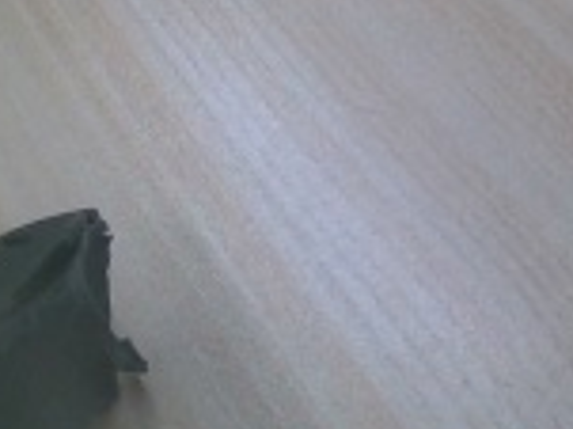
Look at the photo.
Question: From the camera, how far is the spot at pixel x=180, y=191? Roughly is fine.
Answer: 12 centimetres

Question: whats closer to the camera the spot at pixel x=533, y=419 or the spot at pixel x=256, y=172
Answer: The spot at pixel x=533, y=419

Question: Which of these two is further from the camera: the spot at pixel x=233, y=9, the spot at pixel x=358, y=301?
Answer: The spot at pixel x=233, y=9

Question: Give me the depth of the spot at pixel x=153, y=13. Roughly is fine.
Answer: 13 centimetres

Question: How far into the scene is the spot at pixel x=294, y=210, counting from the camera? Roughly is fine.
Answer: 12 centimetres

